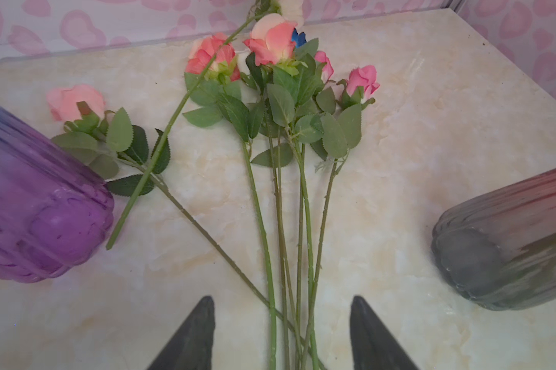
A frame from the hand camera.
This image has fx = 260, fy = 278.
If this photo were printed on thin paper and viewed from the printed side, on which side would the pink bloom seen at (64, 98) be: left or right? Left.
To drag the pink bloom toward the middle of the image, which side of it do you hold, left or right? Right.
